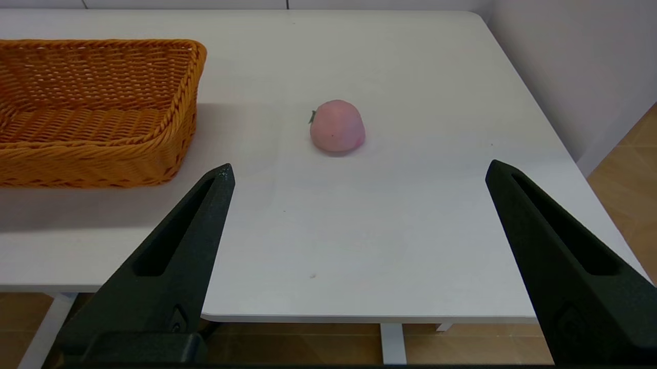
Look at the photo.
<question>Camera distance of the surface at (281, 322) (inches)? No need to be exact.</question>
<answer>12 in, roughly.</answer>
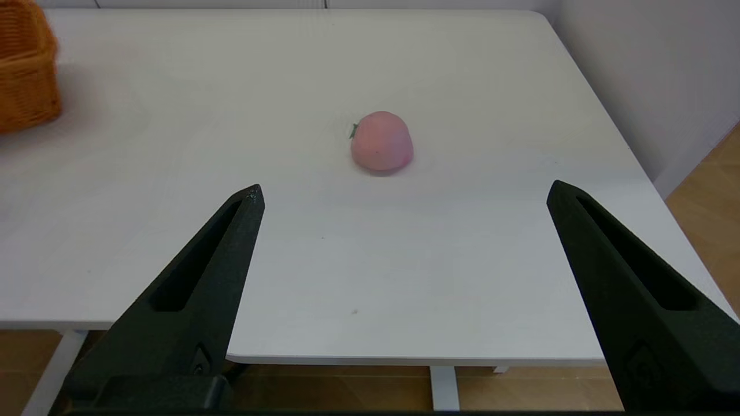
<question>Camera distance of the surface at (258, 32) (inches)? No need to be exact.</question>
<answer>25 in, roughly.</answer>
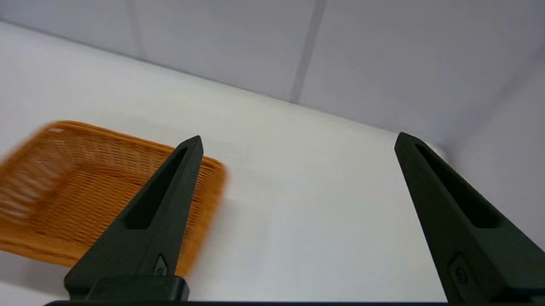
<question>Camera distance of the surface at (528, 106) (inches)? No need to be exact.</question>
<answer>19 in, roughly.</answer>
